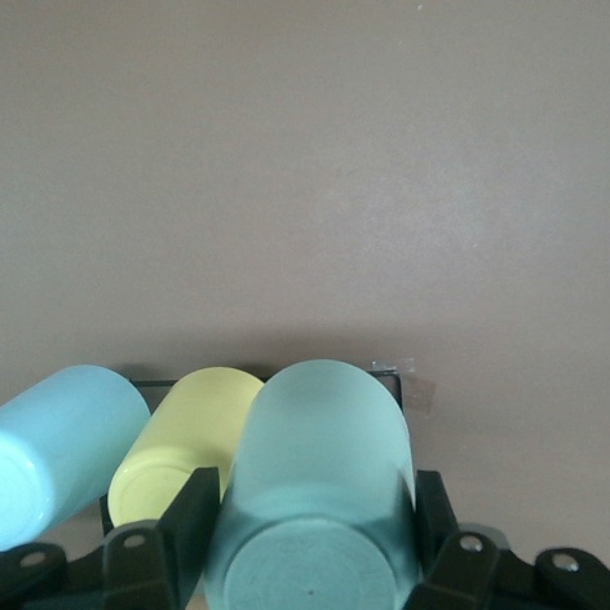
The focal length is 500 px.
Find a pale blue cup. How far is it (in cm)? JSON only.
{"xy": [42, 458], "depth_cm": 22.6}
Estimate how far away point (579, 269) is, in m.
0.36
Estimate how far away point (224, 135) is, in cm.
35.6
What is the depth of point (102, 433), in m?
0.26
